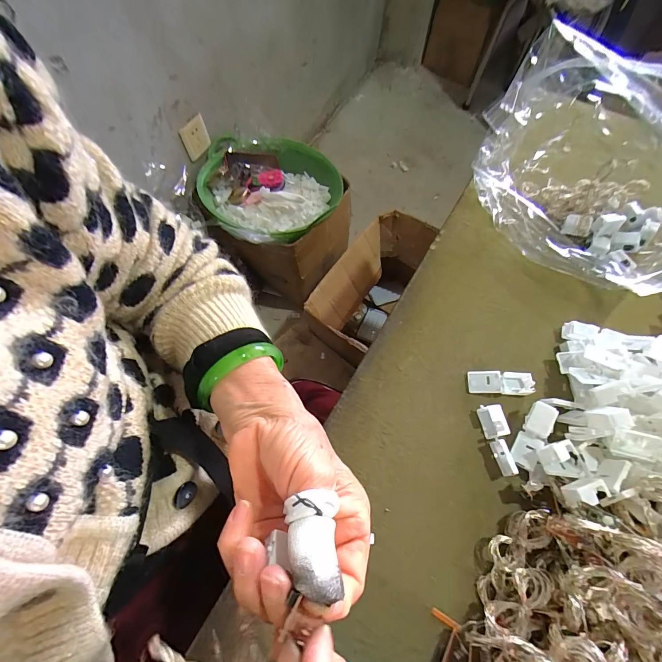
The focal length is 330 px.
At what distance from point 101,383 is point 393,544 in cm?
23.1

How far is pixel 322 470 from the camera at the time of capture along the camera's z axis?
0.181 meters

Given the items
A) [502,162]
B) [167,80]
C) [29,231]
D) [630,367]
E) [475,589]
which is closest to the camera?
[29,231]

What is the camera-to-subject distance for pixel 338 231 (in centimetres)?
102.4

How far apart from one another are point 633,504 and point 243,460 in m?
0.273

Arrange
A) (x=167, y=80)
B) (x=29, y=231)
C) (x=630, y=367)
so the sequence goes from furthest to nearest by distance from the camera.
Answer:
1. (x=167, y=80)
2. (x=630, y=367)
3. (x=29, y=231)

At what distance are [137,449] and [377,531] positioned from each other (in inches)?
7.36

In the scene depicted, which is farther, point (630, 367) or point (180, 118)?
point (180, 118)

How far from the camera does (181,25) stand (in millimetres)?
733

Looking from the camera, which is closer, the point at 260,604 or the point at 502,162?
the point at 260,604

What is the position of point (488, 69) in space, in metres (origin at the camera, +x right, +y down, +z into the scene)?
(0.743, -1.236, 1.580)

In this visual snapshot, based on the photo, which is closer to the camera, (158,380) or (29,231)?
(29,231)

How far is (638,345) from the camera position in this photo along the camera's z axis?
304 millimetres

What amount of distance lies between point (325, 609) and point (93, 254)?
228 mm

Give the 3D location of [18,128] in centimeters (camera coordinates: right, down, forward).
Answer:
(-14.5, -9.4, 15.5)

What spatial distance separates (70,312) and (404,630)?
29.3 centimetres

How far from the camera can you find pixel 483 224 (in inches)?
14.99

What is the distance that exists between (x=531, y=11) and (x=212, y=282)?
1659 millimetres

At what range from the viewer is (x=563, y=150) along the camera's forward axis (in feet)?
1.300

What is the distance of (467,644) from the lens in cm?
21.9

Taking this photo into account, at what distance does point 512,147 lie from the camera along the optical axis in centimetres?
37.8

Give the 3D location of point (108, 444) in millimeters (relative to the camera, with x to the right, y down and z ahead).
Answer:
(-133, 67, 199)

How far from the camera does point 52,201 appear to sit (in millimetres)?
173
